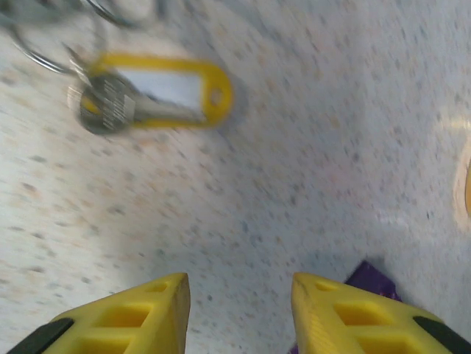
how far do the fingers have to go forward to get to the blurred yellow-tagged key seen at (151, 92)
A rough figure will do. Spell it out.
Three centimetres.
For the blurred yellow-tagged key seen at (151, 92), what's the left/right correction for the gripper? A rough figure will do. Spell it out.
Left by three centimetres.
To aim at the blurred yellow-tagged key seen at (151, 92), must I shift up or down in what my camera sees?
Up.
